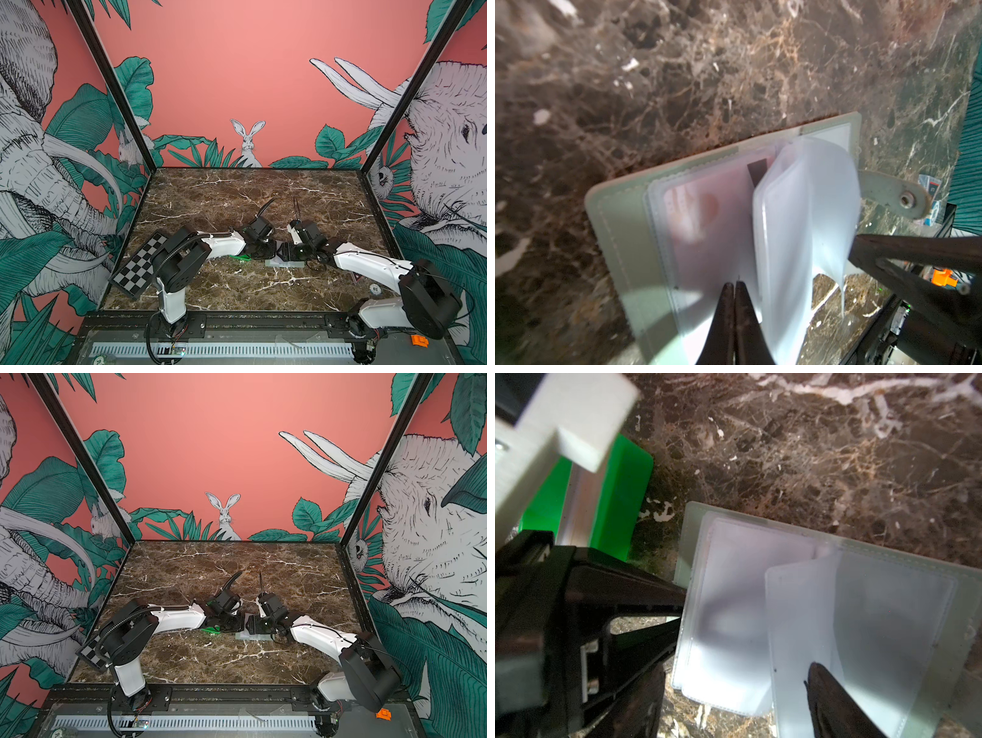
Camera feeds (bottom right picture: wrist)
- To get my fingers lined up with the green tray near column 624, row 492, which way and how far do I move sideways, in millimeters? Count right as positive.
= -77
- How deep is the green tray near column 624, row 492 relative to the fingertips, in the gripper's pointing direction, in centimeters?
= 9.8
